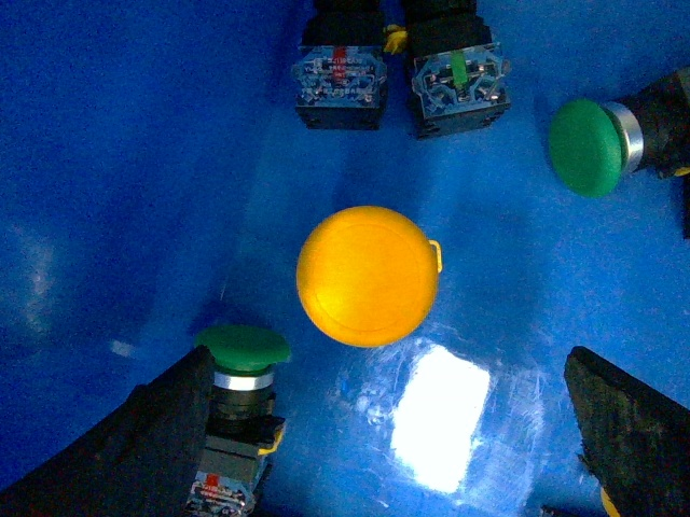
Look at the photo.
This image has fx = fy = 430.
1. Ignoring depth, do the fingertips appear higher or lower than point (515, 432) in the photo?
Higher.
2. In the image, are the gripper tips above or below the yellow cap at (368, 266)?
Below.
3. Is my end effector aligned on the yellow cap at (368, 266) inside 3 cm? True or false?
True.
